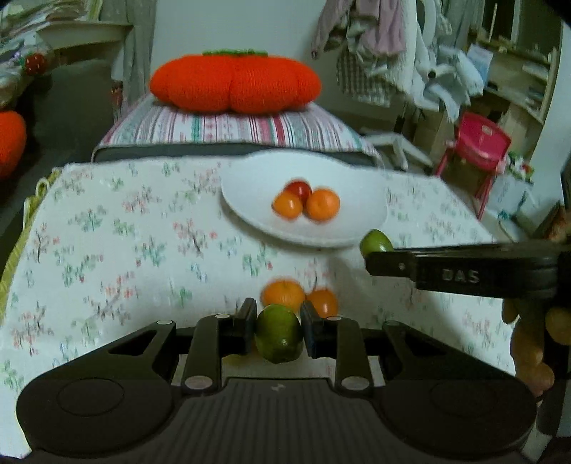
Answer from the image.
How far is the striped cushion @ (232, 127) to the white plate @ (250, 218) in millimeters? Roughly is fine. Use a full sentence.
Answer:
The distance of the striped cushion @ (232, 127) from the white plate @ (250, 218) is about 248mm.
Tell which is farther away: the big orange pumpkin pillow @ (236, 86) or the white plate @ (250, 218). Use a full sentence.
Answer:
Of the two, the big orange pumpkin pillow @ (236, 86) and the white plate @ (250, 218), the farther is the big orange pumpkin pillow.
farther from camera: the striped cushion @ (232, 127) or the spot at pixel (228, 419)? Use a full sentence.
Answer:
Seen from the camera, of the striped cushion @ (232, 127) and the spot at pixel (228, 419) the further one is the striped cushion @ (232, 127).
